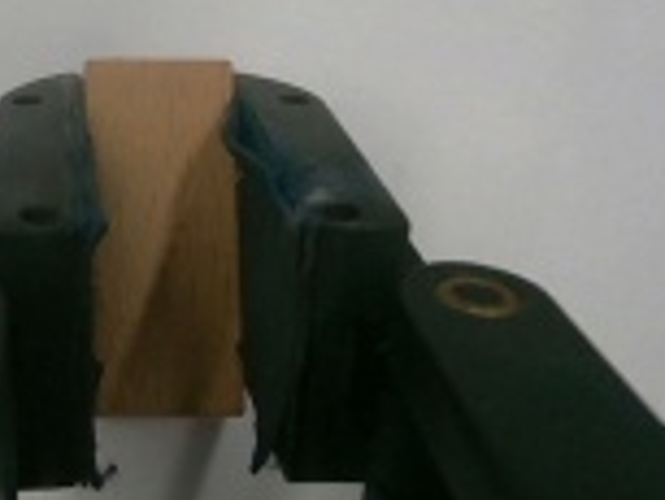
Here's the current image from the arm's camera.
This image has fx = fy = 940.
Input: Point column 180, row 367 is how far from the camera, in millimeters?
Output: The camera is 99mm from point column 180, row 367.
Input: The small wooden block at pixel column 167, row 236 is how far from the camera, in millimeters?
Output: The camera is 99mm from the small wooden block at pixel column 167, row 236.
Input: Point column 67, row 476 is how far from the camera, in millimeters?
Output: The camera is 84mm from point column 67, row 476.
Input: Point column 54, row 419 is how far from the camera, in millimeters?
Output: The camera is 82mm from point column 54, row 419.
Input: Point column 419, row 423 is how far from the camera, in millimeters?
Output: The camera is 77mm from point column 419, row 423.
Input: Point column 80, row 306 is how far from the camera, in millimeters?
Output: The camera is 80mm from point column 80, row 306.
